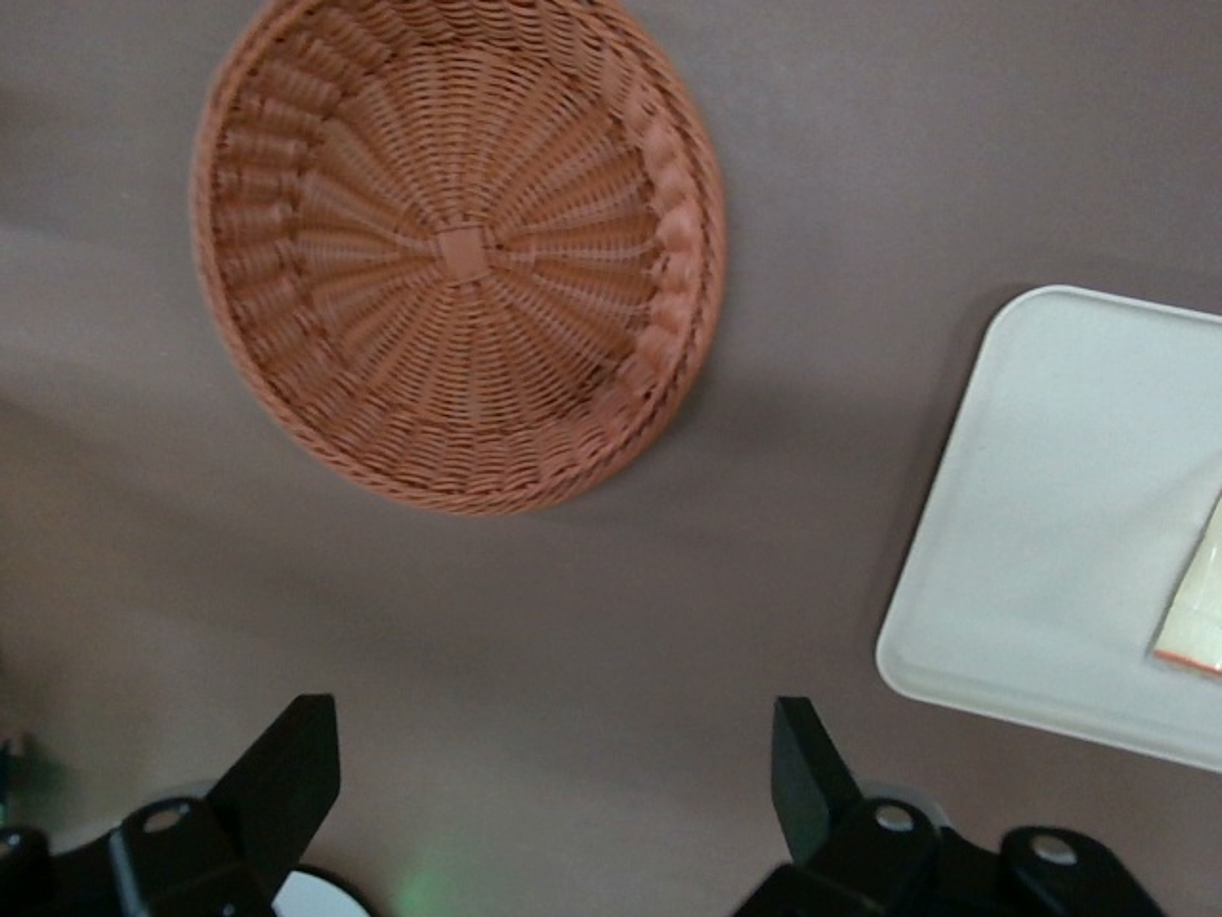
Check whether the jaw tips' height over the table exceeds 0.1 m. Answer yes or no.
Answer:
yes
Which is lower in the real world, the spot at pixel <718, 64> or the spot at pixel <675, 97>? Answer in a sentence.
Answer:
The spot at pixel <718, 64> is lower.
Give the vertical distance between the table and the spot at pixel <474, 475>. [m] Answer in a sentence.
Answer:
It's 0.039 m up.
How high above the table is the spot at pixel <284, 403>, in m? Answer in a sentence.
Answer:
It's 0.052 m up.
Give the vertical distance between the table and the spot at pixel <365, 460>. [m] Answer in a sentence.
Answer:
Its height is 0.046 m.
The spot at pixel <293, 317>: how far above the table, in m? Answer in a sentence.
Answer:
It's 0.021 m up.
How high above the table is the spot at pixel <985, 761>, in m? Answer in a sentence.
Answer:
Its height is 0.000 m.
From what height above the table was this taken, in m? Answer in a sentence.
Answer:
The camera is at 0.441 m.
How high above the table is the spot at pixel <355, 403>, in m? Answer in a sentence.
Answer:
It's 0.021 m up.
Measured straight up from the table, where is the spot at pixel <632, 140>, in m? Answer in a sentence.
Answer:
Its height is 0.015 m.
